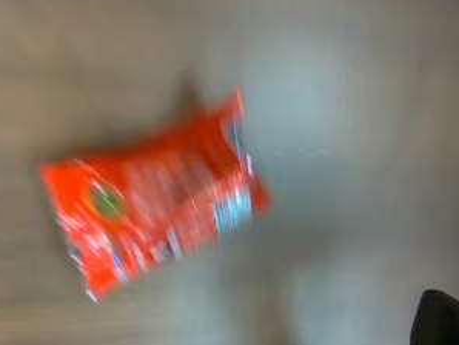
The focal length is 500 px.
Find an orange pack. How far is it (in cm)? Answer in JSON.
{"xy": [151, 199], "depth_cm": 34.1}
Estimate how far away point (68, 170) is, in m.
0.326
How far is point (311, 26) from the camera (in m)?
0.395
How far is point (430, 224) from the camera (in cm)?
52.2
